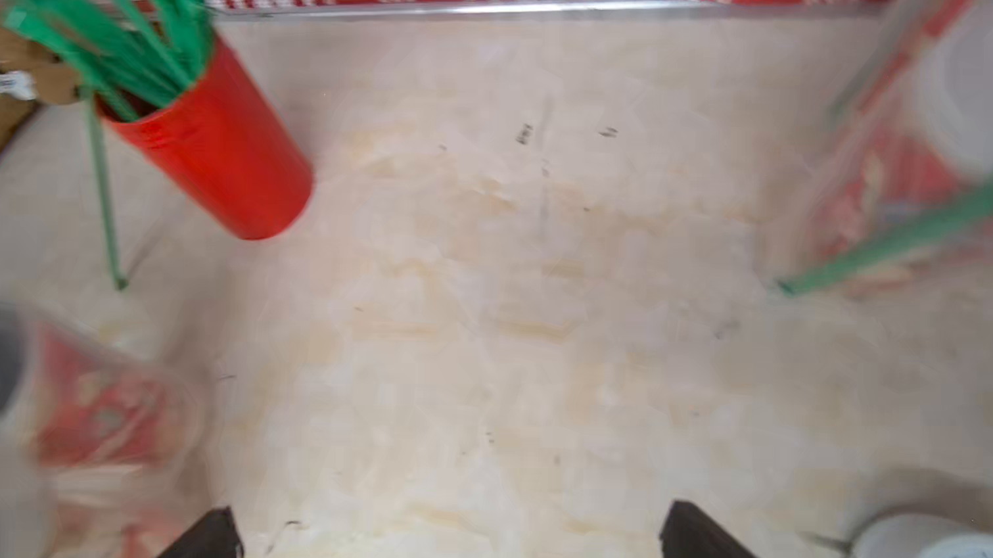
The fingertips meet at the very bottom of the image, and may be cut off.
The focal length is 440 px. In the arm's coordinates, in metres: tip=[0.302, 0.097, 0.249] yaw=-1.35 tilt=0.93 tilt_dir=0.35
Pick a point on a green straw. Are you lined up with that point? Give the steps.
Green straw: pixel (929, 232)
Spot straight below the gripper: (501, 529)
Error right in the image: about 0.216 m
Error up in the image: about 0.122 m
Image right, in the arm's axes = (cos(yaw), sin(yaw)) = (cos(-1.35), sin(-1.35)) = (0.219, -0.976)
Image up, in the arm's axes = (-sin(yaw), cos(yaw)) = (0.976, 0.219)
Move = error right * image right + error up * image up = 0.216 * (0.219, -0.976) + 0.122 * (0.976, 0.219) = (0.166, -0.184) m
Target = tip + move = (0.302, 0.097) + (0.166, -0.184) = (0.468, -0.087) m
Distance to move = sqrt(0.166^2 + (-0.184)^2) = 0.248 m
Lined up (within 0.02 m)? 0.248 >= 0.02, so no
